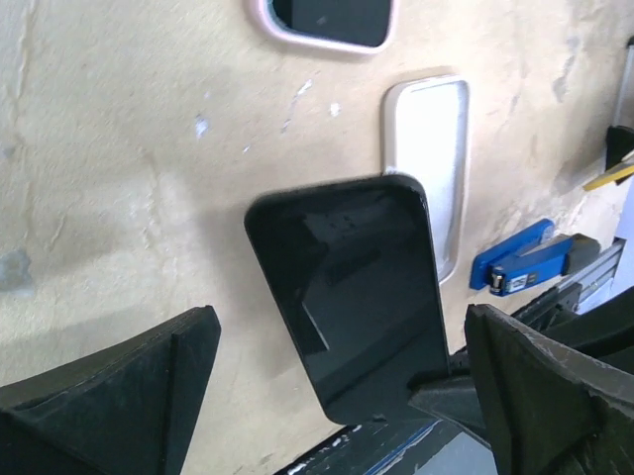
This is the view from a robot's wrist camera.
Fingertips: closer than 2 inches to the phone @ <355, 267>?
=> yes
